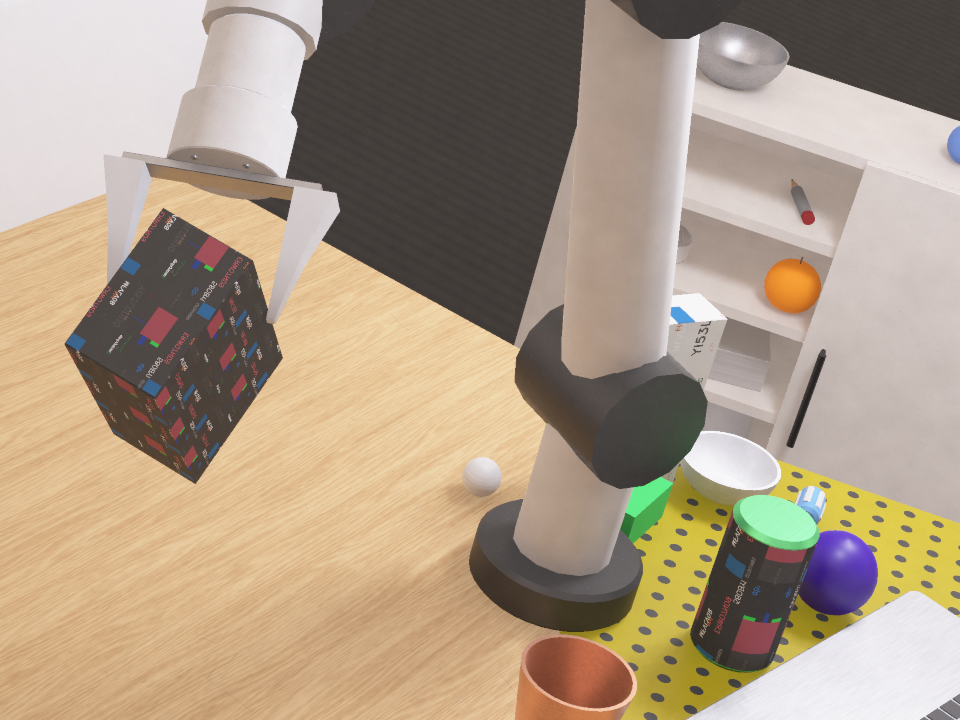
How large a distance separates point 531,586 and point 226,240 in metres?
0.568

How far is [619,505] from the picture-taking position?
69.68 inches

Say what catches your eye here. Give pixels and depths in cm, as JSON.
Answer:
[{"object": "box", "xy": [177, 345], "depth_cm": 140.6}]

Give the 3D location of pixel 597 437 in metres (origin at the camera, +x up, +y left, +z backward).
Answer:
(-0.055, -0.083, -1.690)

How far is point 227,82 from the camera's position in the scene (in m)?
1.524

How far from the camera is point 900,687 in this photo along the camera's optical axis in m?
1.807

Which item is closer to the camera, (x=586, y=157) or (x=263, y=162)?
(x=263, y=162)

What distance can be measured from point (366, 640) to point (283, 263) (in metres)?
0.341

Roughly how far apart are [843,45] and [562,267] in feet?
8.187

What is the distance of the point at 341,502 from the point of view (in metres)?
1.864

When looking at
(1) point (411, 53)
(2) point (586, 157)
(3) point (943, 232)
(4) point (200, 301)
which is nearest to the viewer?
(4) point (200, 301)

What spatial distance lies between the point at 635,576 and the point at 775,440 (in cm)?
155.8

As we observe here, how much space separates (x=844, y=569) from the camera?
1.850 metres

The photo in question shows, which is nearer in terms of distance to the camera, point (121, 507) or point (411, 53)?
point (121, 507)

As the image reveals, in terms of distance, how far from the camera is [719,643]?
70.15 inches

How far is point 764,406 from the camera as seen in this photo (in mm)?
3348

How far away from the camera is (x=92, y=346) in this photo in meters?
1.407

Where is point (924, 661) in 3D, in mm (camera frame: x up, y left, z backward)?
(-232, -342, -1844)
